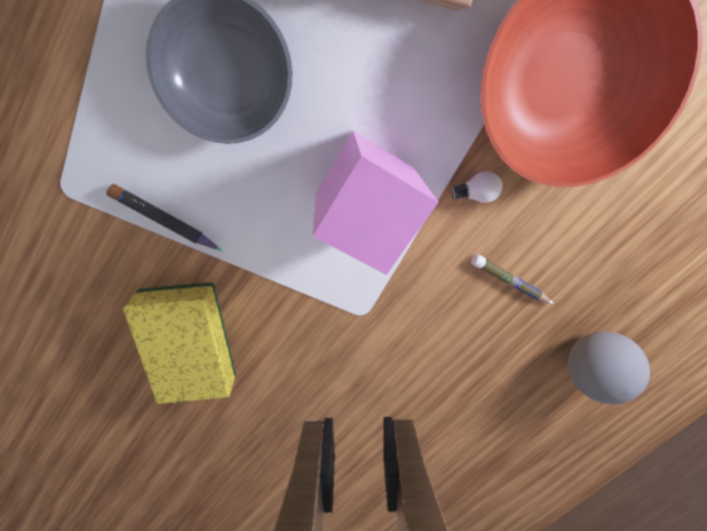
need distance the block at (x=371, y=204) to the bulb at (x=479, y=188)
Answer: 11.5 cm
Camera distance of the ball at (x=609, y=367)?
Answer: 38.7 cm
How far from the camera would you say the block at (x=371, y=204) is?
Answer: 27.2 cm
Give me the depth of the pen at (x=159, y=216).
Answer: 34.9 cm
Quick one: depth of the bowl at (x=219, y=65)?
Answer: 30.9 cm
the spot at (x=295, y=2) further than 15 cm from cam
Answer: yes
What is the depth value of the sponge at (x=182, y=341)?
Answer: 37.7 cm
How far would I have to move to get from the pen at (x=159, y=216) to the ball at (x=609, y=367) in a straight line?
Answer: 40.0 cm
